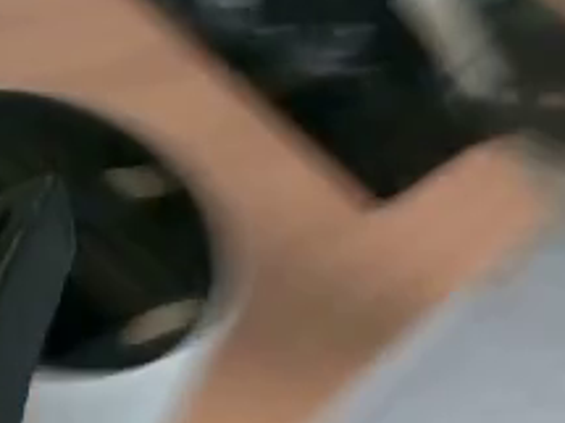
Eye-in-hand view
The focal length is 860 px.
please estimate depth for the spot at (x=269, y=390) 58.2 cm
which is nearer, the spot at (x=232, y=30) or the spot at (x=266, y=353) The spot at (x=266, y=353)
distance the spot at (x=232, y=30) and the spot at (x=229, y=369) 40.3 cm
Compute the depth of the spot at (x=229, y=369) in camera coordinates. 57.3 cm
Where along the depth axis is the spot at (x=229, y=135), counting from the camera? 75.9 cm
